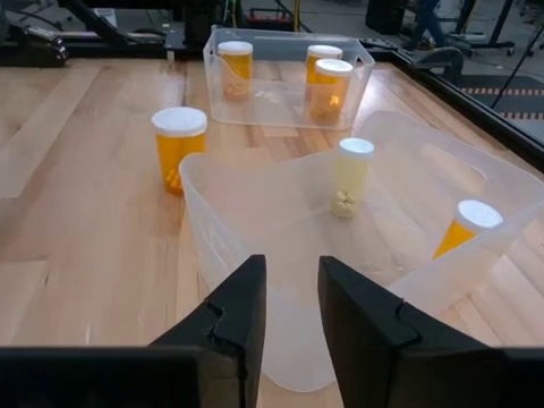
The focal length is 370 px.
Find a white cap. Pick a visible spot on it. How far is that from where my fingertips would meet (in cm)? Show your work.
Where the fingertips would meet: pixel (296, 269), depth ≈ 10.9 cm
White cap: pixel (179, 122), depth ≈ 30.1 cm
Forward = object depth - fingertip depth = 30.1 - 10.9 = 19.2 cm
Right of the fingertips ≈ -7.7 cm
Down from the fingertips ≈ -8.7 cm
Total distance = sqrt(forward^2 + right^2 + down^2) = sqrt(19.2^2 + (-7.7)^2 + (-8.7)^2) = 22.4 cm
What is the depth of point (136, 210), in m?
0.315
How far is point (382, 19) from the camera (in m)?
4.221
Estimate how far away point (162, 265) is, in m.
0.264
